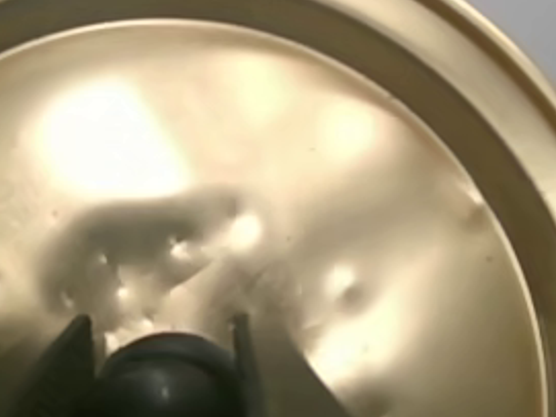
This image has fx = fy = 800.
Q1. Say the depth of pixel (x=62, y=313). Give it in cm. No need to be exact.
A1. approximately 14 cm

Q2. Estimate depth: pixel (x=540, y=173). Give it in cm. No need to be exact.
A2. approximately 14 cm

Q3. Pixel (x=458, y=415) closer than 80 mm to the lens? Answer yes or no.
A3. no

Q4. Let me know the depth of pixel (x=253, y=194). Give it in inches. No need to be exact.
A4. approximately 6 in

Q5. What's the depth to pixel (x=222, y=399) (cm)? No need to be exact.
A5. approximately 12 cm

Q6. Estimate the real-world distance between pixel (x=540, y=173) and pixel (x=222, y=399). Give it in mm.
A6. approximately 67 mm

